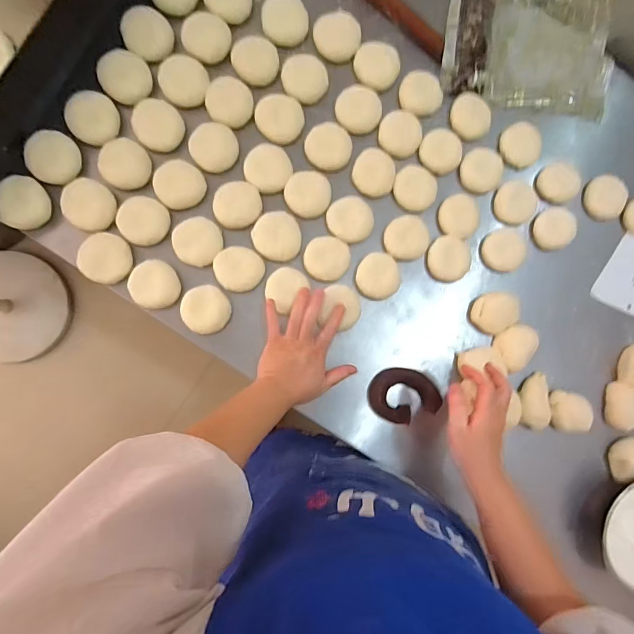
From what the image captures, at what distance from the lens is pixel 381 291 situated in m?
0.588

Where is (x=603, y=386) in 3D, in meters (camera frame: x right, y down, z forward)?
(0.471, 0.114, 0.570)

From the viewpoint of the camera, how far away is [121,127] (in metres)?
0.638

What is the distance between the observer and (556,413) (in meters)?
0.543

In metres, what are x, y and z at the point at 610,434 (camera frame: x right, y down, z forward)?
(0.475, 0.190, 0.553)

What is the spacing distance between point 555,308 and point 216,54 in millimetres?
658

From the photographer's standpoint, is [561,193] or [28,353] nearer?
[561,193]

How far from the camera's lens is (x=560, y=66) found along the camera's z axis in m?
0.627

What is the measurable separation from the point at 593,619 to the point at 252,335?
0.518 m

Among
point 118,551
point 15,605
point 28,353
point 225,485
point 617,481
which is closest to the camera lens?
point 15,605

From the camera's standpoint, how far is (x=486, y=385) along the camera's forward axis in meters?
0.458

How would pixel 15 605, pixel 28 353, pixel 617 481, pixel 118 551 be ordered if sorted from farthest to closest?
pixel 28 353, pixel 617 481, pixel 118 551, pixel 15 605

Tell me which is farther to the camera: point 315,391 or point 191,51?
point 191,51

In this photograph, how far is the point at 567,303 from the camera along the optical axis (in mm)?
597

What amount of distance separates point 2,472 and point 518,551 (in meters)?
1.756

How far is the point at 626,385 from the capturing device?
55.7 centimetres

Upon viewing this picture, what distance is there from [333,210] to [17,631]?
540mm

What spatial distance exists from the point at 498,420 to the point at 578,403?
0.207 metres

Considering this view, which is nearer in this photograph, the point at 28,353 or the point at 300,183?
the point at 300,183

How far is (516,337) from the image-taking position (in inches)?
22.28

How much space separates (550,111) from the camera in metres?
0.632

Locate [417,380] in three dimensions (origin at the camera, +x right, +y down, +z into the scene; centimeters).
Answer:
(15.8, 9.9, 57.2)

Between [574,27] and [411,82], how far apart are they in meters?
0.302
